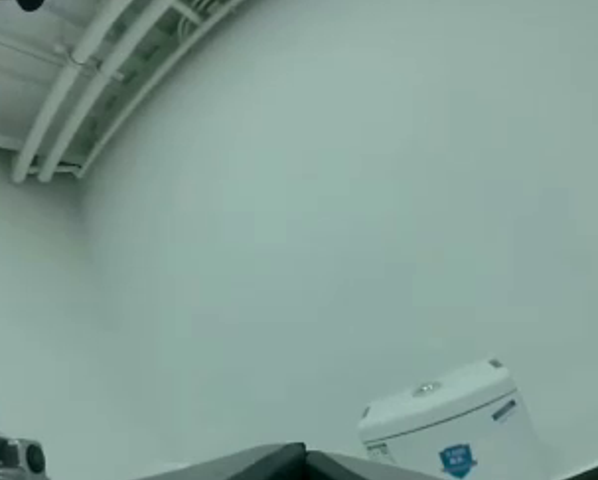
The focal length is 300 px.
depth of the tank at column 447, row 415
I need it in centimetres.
45.6 centimetres
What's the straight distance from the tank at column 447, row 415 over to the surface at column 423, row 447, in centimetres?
8.1 centimetres
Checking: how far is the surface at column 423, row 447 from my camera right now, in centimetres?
45.8 centimetres
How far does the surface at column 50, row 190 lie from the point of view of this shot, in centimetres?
173.1 centimetres
